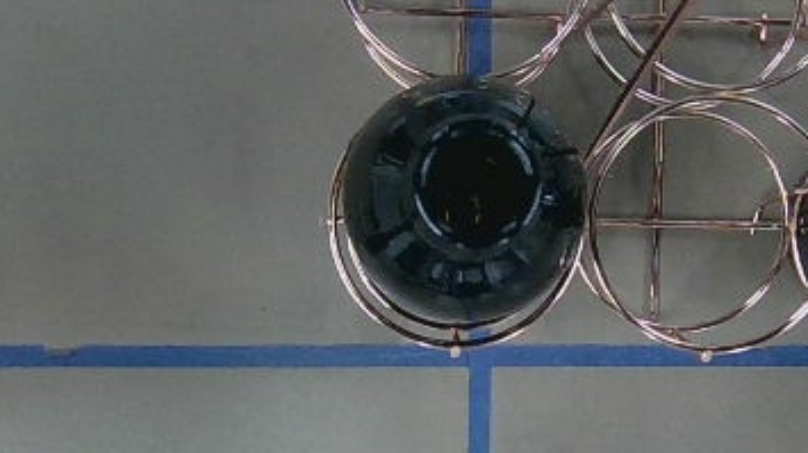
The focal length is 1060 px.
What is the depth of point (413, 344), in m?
0.469
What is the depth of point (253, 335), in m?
0.465
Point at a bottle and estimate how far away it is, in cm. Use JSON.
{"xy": [463, 178], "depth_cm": 28.7}
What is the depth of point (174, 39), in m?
0.452
